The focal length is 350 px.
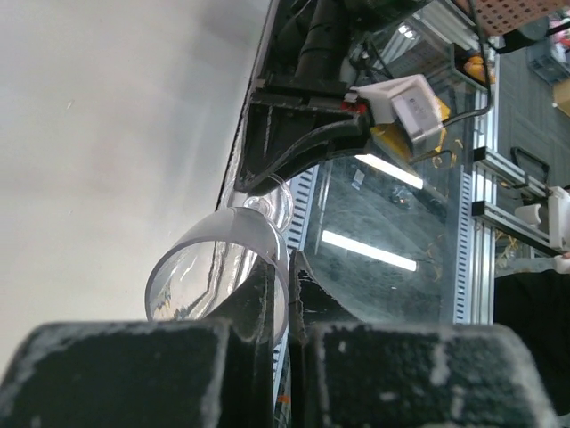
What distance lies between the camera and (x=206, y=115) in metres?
0.435

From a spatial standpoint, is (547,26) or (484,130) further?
(547,26)

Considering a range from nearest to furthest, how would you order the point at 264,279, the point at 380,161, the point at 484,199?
1. the point at 264,279
2. the point at 380,161
3. the point at 484,199

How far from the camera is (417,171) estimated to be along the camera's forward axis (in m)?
0.630

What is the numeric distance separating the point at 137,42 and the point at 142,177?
164mm

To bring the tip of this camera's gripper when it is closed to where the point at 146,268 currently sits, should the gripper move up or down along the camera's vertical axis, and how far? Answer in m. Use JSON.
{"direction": "down", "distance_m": 0.040}

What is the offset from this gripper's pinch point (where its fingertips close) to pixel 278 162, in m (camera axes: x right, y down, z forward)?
(-0.006, -0.062, 0.144)

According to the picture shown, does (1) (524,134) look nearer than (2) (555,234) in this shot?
No

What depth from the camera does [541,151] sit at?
249.0 cm

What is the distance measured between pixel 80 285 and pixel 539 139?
3042 mm

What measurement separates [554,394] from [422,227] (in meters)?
0.561

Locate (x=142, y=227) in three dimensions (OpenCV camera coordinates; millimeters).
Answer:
(-159, 14, 378)

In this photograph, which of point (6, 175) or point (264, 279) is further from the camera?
point (6, 175)

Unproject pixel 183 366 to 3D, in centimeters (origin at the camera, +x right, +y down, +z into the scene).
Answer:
(-1.0, 1.4, 3.1)

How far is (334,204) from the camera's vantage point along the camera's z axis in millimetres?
515

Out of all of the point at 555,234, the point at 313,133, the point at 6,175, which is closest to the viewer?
the point at 313,133

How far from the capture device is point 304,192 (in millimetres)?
489

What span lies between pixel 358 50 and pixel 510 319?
940mm

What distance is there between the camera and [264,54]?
1.574 ft

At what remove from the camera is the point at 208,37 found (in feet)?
1.489

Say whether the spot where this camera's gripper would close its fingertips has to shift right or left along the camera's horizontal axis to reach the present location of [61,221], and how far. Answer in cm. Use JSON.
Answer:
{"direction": "left", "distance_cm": 22.2}

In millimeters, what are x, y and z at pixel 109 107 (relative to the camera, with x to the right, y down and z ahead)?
(-197, -118, 379)

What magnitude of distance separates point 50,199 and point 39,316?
0.365 ft

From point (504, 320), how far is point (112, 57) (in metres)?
1.082

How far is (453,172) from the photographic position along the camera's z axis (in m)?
0.688

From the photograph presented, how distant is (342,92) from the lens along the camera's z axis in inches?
10.51

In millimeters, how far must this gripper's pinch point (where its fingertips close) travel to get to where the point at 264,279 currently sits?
44
